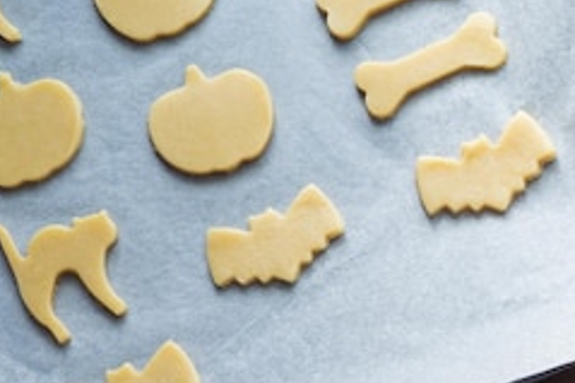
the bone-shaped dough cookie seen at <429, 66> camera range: 89 centimeters
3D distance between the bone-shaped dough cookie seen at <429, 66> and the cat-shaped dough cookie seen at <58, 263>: 18 centimeters
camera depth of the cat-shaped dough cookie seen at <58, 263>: 90 centimeters
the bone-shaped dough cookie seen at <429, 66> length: 6 centimeters
